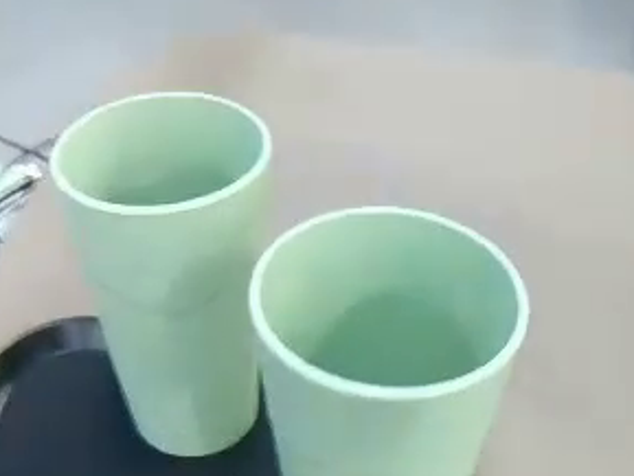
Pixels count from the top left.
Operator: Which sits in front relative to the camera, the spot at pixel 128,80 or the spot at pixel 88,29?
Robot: the spot at pixel 128,80
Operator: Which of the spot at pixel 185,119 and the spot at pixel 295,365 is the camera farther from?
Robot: the spot at pixel 185,119
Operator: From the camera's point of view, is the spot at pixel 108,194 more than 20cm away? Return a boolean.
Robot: true
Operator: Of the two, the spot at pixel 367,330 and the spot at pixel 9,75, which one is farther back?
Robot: the spot at pixel 9,75
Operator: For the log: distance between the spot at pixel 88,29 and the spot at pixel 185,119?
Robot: 272.7cm
